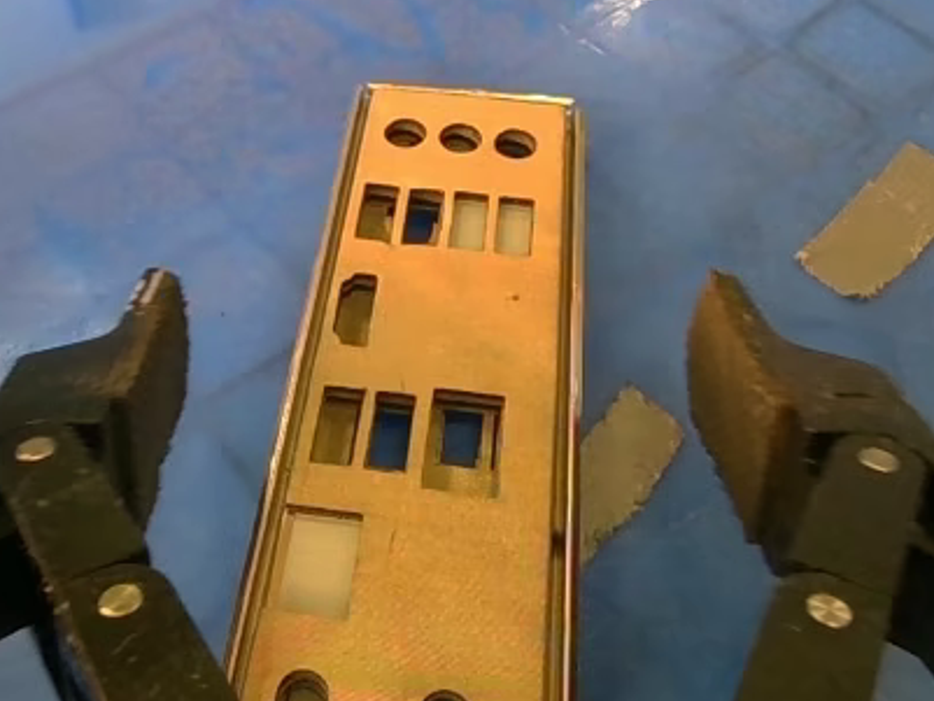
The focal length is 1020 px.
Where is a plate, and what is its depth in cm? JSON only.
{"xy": [422, 520], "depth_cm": 15.6}
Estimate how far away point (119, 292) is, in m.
0.196
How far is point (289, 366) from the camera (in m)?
0.185
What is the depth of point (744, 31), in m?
0.244
